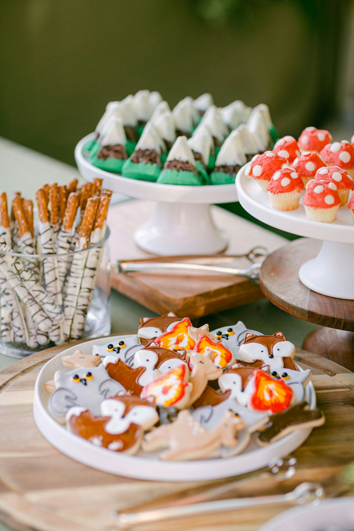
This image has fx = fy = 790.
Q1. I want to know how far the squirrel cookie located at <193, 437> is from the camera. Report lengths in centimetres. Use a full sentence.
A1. The camera is separated from the squirrel cookie located at <193, 437> by 70.1 centimetres.

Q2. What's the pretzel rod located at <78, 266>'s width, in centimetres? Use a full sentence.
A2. A grasp on the pretzel rod located at <78, 266> requires a jaw opening of about 1.5 centimetres.

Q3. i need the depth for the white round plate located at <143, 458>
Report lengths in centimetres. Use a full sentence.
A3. In this image, the depth of the white round plate located at <143, 458> is roughly 70.0 centimetres.

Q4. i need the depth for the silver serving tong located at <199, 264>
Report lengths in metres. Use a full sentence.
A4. From the lens, the silver serving tong located at <199, 264> is about 1.080 metres away.

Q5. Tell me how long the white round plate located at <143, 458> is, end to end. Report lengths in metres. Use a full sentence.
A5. Lengthwise, the white round plate located at <143, 458> comes in at around 0.231 metres.

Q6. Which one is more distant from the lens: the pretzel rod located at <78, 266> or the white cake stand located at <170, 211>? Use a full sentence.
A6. Of the pretzel rod located at <78, 266> and the white cake stand located at <170, 211>, the more remote from the camera is the white cake stand.

